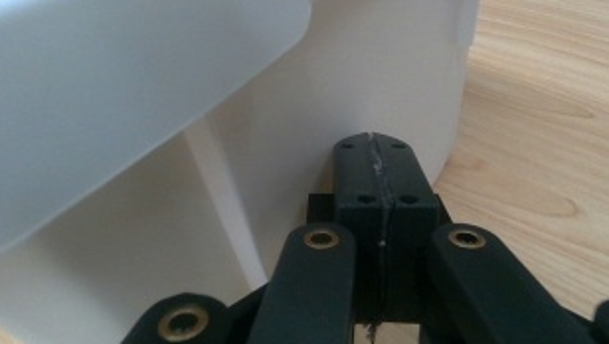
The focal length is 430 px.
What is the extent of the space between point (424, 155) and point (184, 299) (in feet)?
0.411

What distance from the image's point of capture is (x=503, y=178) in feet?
0.599

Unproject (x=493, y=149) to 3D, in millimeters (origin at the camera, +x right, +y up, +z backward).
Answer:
(88, 11, -196)

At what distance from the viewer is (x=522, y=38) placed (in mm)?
260

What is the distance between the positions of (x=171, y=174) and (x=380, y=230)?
37mm

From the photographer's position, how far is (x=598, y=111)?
0.203 m

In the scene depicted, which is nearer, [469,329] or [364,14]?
[469,329]

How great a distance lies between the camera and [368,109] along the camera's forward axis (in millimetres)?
108

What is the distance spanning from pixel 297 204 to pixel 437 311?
3.8 centimetres

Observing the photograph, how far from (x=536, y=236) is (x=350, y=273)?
0.128 metres

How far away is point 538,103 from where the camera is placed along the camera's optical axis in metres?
0.214

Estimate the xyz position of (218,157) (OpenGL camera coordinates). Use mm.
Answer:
(-15, 3, -75)

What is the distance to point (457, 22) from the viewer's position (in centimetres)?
14.9

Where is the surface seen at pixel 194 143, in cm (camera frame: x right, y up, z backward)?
(-1.8, 0.5, -7.1)

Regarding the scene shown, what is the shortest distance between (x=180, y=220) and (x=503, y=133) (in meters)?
0.176

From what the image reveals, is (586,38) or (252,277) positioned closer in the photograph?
(252,277)

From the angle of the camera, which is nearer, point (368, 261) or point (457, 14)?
point (368, 261)

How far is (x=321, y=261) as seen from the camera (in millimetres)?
66

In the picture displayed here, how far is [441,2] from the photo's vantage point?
0.124 m

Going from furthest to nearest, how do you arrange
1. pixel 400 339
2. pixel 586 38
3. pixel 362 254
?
pixel 586 38 > pixel 400 339 > pixel 362 254

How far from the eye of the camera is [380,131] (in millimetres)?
122

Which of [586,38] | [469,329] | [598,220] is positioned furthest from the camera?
[586,38]
